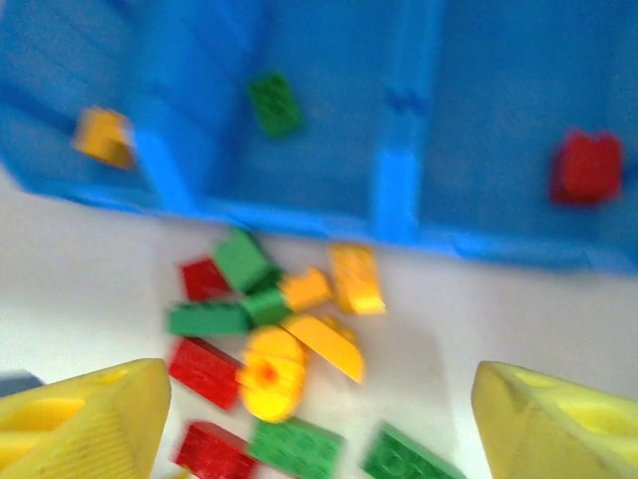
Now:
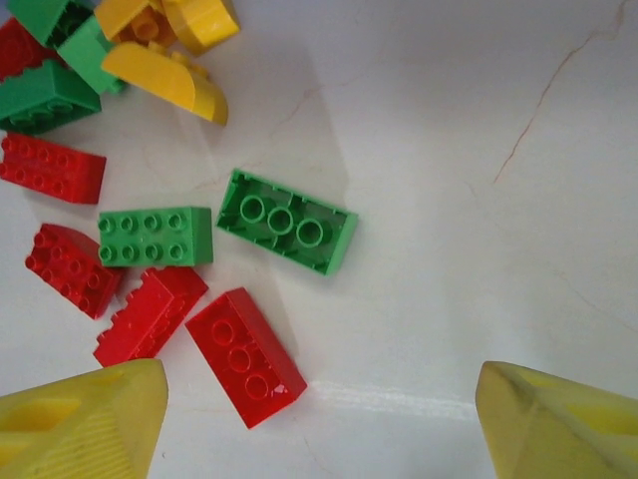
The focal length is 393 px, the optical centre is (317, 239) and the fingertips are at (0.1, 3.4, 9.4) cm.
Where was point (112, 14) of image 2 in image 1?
[302, 290]
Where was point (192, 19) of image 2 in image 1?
[353, 295]
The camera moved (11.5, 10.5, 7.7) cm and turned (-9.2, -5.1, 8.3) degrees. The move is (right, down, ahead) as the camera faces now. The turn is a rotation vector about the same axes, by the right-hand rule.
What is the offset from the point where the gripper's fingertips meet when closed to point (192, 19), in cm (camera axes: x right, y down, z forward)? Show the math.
In image 1: (353, 295)
Lens distortion: small
Without the rotation = (353, 295) rotated by (9.2, 5.1, -8.3) degrees = (391, 224)
Parallax in y = 224 − 19 = 205 px
Pixels from centre = 224 − 239 = -15 px
Depth = (focal length × move down − pixels from centre × move ahead) ÷ parallax = (393 × 10.5 − (-15) × 7.7) ÷ 205 = (4126.5 − (-115.5)) ÷ 205 = 4242 ÷ 205 = 20.7 cm
Right of the camera = (x − centre x) × depth ÷ focal length = (192 − 317) × 20.7 ÷ 393 = -6.6 cm
Down from the camera = (y − centre y) × depth ÷ focal length = (19 − 239) × 20.7 ÷ 393 = -11.6 cm
From the fingertips = (right, down, depth) − fingertips = (-6.6, -11.6, 20.7) − (0.1, 3.4, 9.4) = (-6.7, -15.0, 11.3) cm
Between the fingers? no
